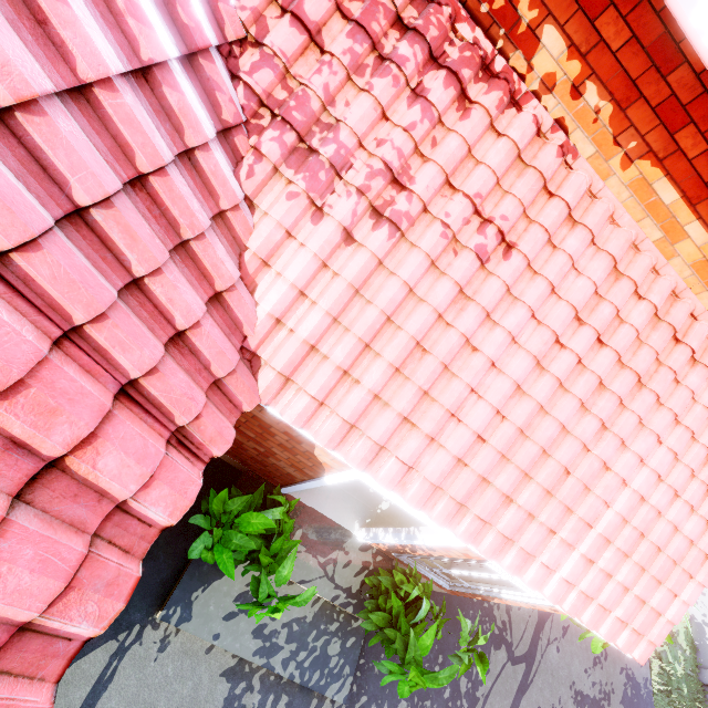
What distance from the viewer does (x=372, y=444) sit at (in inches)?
117

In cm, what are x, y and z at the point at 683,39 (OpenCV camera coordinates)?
(213, -204, 229)

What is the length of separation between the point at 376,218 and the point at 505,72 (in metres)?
1.46

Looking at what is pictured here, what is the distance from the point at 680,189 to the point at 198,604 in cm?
675

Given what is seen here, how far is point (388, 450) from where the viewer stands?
3082mm

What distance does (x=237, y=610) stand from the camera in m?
4.81

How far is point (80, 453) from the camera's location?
1.67 m

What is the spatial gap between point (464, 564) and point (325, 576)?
277cm

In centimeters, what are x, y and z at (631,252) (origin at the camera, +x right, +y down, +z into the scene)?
(253, -92, 323)

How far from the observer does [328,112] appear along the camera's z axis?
2541 mm

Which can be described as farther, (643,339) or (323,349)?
(643,339)

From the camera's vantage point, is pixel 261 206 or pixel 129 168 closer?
pixel 129 168

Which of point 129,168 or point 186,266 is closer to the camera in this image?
point 129,168

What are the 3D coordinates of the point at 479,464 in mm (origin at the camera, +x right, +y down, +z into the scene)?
(1136, 996, 3203)

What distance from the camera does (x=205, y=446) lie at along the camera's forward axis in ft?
7.68

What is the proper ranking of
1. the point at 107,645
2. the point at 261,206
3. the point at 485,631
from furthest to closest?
1. the point at 485,631
2. the point at 107,645
3. the point at 261,206

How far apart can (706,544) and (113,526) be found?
5.72 meters

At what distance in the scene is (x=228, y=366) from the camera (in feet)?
7.91

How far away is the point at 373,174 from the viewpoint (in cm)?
261

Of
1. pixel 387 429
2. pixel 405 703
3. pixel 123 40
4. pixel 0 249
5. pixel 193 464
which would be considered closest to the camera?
pixel 0 249

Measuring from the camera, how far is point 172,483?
2.09 meters

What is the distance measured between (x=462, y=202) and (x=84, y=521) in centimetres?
314

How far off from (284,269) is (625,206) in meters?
2.96
